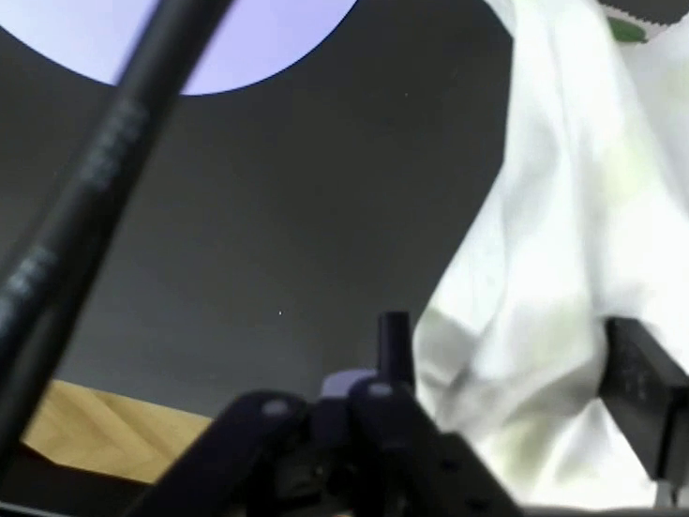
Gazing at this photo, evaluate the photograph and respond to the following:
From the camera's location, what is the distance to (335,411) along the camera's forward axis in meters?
0.13

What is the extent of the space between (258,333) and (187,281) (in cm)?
6.3

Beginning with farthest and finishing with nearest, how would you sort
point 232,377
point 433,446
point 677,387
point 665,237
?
point 232,377
point 665,237
point 677,387
point 433,446

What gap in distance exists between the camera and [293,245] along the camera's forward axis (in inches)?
17.74

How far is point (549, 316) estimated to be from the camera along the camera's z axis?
0.16 metres

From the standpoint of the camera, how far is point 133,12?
0.38 m

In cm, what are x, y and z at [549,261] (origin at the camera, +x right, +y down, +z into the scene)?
(4.9, 0.1, 16.0)

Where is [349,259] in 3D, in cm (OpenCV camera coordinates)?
(0.3, 0.1, 45.2)

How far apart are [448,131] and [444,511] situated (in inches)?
12.80

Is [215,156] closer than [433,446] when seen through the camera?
No

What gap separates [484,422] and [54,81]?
0.35 meters

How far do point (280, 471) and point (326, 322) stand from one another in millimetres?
376

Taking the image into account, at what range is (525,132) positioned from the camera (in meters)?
0.17

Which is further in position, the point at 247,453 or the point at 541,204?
the point at 541,204

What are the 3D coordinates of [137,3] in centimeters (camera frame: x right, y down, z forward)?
(-10.8, -13.4, 37.2)

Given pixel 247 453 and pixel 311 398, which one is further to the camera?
pixel 311 398

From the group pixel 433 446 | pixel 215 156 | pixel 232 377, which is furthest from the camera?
pixel 232 377

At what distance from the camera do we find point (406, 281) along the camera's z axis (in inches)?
17.94

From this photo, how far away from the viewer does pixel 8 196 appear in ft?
1.50

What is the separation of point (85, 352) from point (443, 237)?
291mm

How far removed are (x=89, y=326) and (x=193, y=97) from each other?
0.688 feet

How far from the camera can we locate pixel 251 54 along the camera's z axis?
1.242ft

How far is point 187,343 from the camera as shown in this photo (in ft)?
1.69
